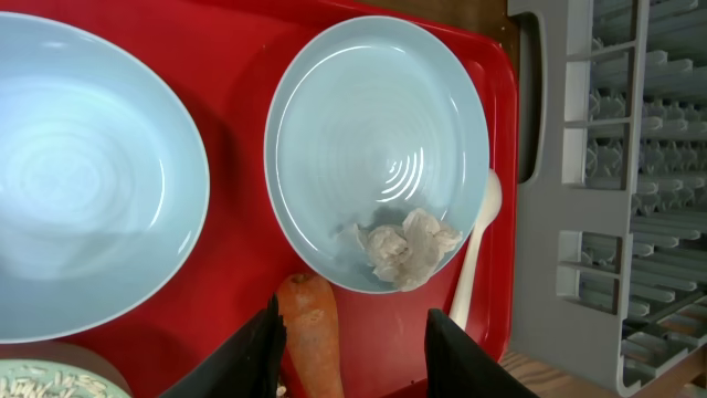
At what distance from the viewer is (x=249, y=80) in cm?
21.2

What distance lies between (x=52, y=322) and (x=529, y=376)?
0.419 m

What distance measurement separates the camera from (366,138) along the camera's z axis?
0.253m

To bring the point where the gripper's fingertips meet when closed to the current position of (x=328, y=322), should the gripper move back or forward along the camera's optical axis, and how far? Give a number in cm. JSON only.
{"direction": "forward", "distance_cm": 11.6}

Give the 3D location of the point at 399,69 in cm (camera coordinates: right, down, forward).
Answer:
(3.2, -9.4, 25.7)

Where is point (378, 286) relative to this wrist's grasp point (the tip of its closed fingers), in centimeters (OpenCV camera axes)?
(1.8, 2.6, 15.4)

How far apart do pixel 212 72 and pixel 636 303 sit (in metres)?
0.372

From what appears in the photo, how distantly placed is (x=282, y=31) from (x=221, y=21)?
36 millimetres

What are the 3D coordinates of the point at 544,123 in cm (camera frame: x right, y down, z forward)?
(15.9, -6.4, 29.9)

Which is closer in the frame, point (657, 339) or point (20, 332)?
point (20, 332)

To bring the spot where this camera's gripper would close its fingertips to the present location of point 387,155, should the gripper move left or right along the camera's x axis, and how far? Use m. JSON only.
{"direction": "right", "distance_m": 0.025}

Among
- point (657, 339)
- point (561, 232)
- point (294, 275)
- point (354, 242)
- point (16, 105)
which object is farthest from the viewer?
point (657, 339)

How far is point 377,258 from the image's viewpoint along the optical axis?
9.60 inches

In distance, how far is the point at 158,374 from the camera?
20.0 centimetres

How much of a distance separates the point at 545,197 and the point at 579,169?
3.4 centimetres

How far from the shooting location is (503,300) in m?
0.328

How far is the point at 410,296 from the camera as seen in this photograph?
28.7cm

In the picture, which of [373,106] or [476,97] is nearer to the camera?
[373,106]

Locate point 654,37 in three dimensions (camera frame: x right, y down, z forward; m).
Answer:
(0.306, -0.166, 0.361)

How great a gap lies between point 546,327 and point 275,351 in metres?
0.298

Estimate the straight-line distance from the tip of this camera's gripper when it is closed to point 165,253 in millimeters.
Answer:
115

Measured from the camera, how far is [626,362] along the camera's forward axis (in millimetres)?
311

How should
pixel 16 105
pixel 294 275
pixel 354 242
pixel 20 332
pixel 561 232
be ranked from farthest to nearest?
pixel 561 232 > pixel 354 242 > pixel 294 275 > pixel 16 105 > pixel 20 332

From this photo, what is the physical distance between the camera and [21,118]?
0.161m

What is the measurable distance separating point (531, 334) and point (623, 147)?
0.176 metres

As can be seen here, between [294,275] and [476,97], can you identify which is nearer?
[294,275]

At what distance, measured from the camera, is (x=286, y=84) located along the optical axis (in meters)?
0.208
